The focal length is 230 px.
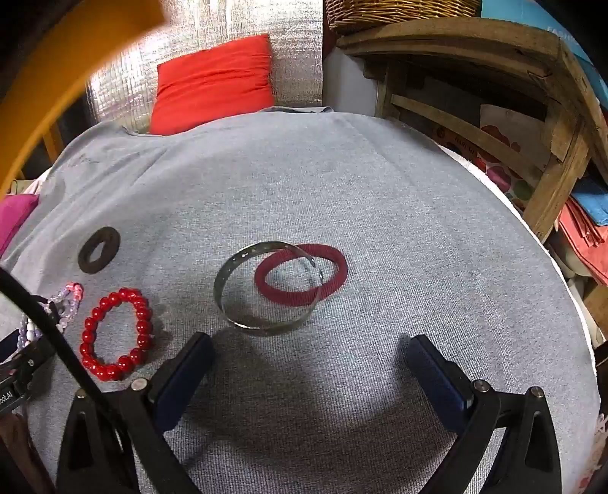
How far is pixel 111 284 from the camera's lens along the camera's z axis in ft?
0.42

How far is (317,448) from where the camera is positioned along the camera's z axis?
2.98 inches

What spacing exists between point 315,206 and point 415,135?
31.5 centimetres

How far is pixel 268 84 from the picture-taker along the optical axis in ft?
1.81

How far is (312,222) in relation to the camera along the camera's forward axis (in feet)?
0.55

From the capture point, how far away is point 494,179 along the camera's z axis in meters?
0.43

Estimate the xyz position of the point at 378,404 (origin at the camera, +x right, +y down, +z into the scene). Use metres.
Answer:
(0.031, 0.061, 0.088)

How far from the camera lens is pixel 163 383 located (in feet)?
0.21

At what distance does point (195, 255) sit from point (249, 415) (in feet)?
0.35

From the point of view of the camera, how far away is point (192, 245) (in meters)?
0.15

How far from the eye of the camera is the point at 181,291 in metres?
0.13

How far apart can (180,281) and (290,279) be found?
2.77 inches

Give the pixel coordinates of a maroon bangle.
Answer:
[302,276]

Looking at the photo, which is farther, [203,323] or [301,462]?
[203,323]

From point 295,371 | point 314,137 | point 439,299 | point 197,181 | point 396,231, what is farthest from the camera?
point 314,137

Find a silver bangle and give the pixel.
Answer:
(266, 293)

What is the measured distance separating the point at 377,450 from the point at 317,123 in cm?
41.7

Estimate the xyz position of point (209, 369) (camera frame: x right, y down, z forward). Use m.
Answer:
(-0.047, 0.049, 0.098)
